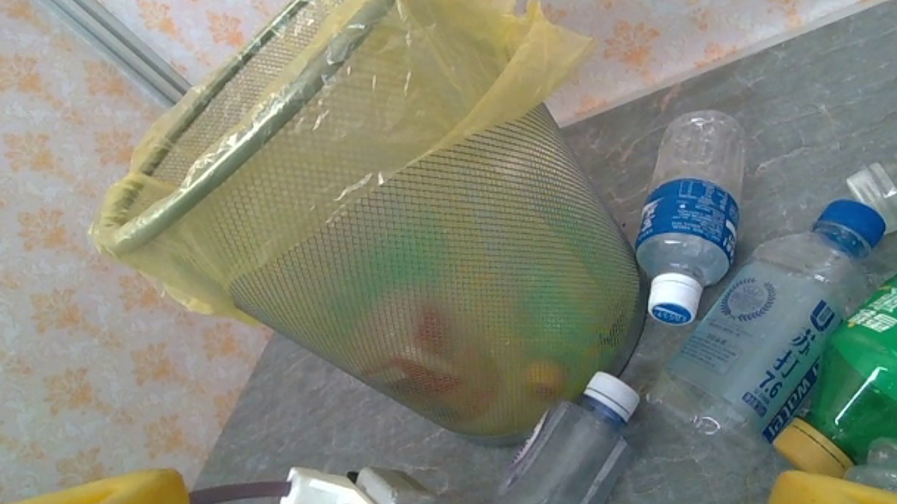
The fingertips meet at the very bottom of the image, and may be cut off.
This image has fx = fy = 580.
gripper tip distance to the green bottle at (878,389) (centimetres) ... 23.7
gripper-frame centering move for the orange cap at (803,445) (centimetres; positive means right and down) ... (15.0, 11.0)
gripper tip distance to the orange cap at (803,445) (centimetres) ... 23.0
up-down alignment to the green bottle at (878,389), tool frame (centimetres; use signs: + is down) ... 8.0
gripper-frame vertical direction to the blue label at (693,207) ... down
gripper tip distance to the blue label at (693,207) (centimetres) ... 32.2
